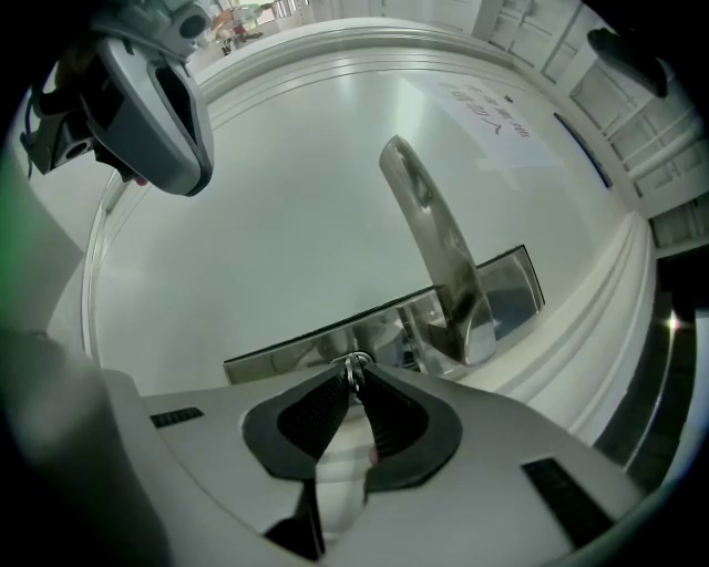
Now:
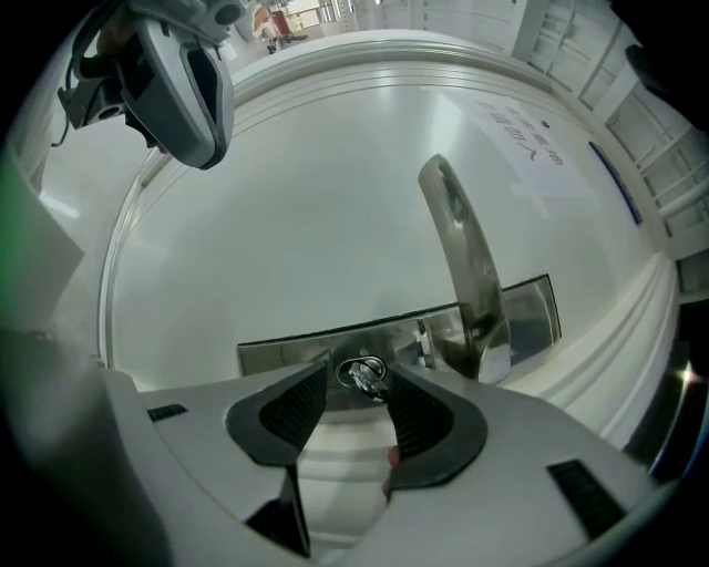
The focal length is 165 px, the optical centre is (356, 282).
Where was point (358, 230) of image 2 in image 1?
[327, 226]
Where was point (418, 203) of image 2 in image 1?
[385, 190]
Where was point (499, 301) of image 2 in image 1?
[474, 280]
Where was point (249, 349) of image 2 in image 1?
[237, 364]
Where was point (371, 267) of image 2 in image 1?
[346, 261]
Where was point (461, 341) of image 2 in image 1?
[443, 324]
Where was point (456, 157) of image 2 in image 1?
[421, 139]
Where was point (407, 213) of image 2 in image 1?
[375, 201]
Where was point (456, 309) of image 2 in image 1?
[434, 292]
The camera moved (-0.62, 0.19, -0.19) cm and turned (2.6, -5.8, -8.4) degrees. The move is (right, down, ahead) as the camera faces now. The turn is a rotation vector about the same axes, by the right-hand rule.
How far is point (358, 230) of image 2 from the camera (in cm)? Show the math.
Match in image 1: (327, 226)
Lens distortion: small
With the camera's turn undone = (327, 226) rotated by (-2.6, 5.8, 8.4) degrees = (352, 232)
Disparity in x = 352 − 358 = -6 px, too small to triangulate
Estimated depth ≈ 16.2 cm
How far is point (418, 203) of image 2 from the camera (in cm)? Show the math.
Match in image 1: (385, 190)
Lens distortion: too large to triangulate
Estimated depth ≈ 15.8 cm
